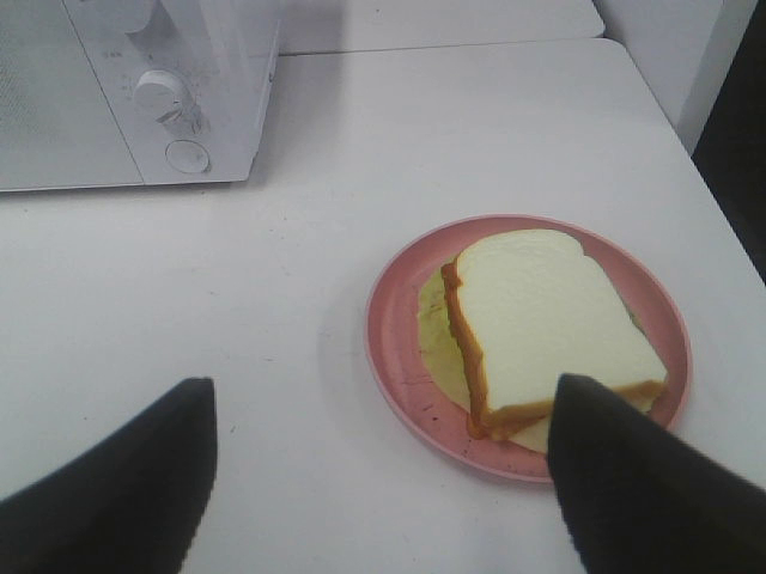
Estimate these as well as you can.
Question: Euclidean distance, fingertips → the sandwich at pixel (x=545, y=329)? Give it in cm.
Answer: About 26.6 centimetres straight-line.

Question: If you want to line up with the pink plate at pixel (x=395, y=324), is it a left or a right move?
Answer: For the pink plate at pixel (x=395, y=324), it's right.

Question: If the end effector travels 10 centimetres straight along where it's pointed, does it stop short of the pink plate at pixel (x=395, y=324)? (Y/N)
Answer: Y

